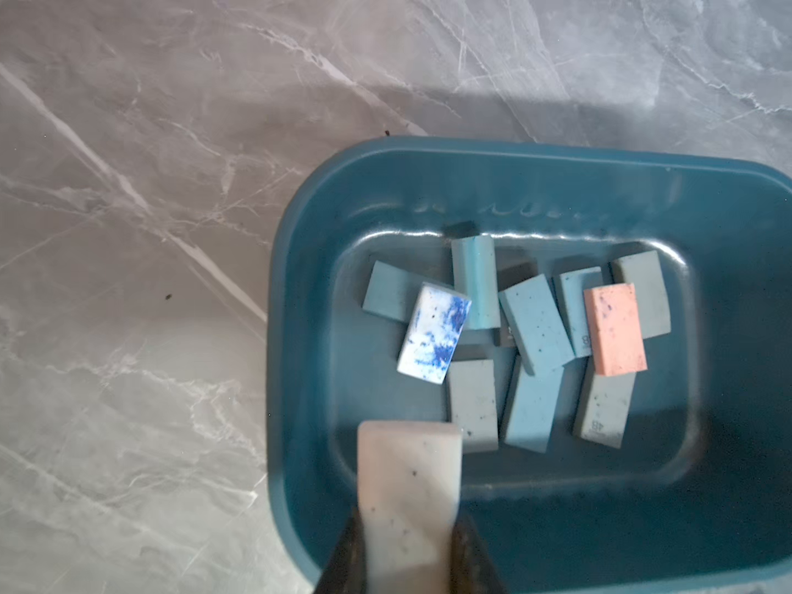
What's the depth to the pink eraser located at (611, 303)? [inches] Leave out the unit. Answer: 7.5
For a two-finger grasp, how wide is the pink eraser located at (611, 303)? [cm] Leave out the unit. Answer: 2.7
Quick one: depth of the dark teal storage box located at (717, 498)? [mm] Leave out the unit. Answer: 190
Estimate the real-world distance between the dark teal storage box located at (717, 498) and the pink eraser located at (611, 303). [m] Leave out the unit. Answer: 0.109
